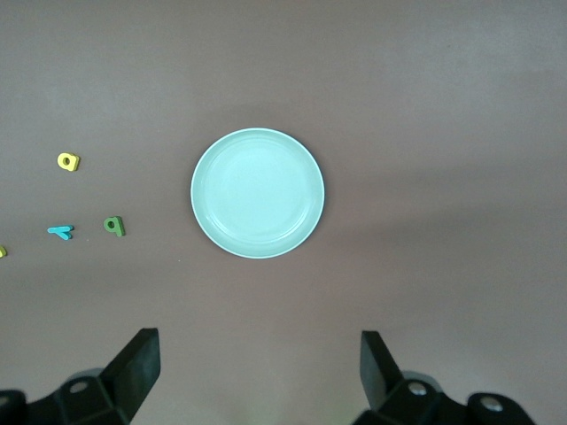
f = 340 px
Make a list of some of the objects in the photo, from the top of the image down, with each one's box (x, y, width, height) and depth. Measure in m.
1. light blue plate: [190, 128, 134, 131], 0.531 m
2. yellow letter: [58, 152, 22, 20], 0.513 m

